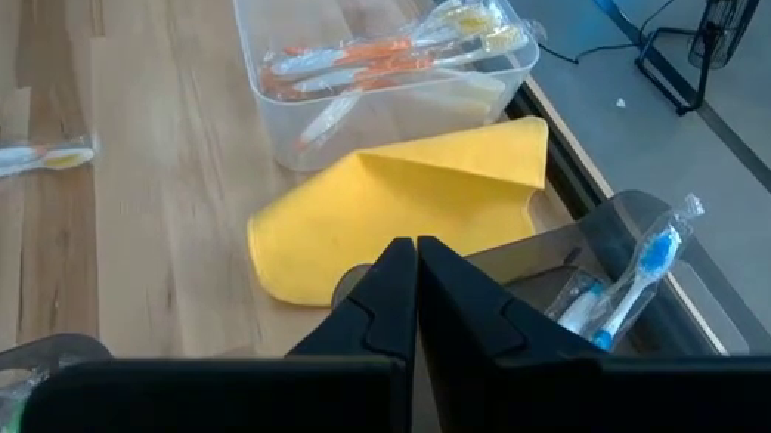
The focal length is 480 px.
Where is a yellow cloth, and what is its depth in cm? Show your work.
Pixel: (443, 186)
Edges: (253, 258), (545, 158)
Apparent size = √((545 − 253)² + (258 − 158)²) = 309 px
Real size ≈ 20.2 cm
Distance from the camera = focal length × real size / apparent size = 480 × 20.2 / 309 = 31.4 cm
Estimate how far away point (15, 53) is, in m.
0.393
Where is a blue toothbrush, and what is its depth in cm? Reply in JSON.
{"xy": [656, 259], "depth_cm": 24.4}
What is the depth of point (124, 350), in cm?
27.0
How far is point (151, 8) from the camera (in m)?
0.442
